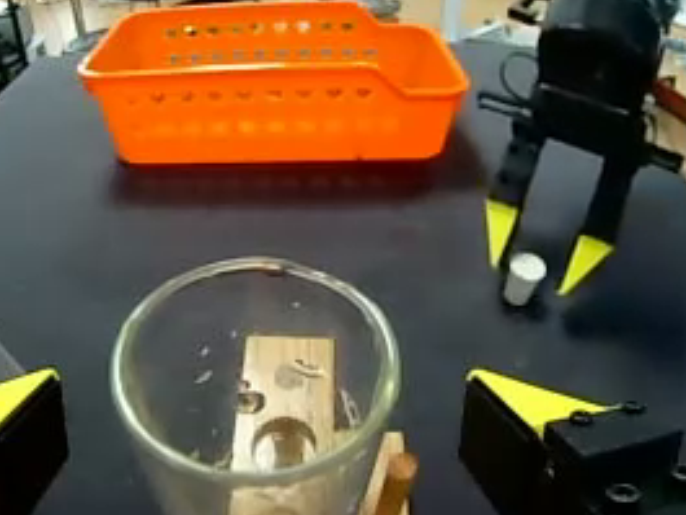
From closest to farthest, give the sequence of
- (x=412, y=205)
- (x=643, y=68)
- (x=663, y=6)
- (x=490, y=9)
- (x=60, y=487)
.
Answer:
(x=60, y=487), (x=643, y=68), (x=663, y=6), (x=412, y=205), (x=490, y=9)

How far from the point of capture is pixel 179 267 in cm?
33.5

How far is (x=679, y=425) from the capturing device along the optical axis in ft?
0.836

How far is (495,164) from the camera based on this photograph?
43.2 centimetres

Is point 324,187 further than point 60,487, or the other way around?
point 324,187

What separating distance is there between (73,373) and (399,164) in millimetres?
284

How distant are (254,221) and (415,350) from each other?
14.5 cm

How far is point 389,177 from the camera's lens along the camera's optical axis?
41.4 cm

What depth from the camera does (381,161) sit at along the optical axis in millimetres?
430

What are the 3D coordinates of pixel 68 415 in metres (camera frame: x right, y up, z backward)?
(-0.137, -0.086, -0.250)

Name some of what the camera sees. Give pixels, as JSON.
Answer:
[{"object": "clear glass test tube", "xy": [254, 438]}]

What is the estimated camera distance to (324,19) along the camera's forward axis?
0.468 meters

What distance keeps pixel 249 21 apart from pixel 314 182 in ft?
0.592

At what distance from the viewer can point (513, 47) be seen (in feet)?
2.068

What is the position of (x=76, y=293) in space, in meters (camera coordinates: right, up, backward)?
(-0.164, -0.026, -0.313)

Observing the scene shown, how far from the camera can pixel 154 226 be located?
0.363 metres

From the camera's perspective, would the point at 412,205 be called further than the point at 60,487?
Yes

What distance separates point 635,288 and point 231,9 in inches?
16.02
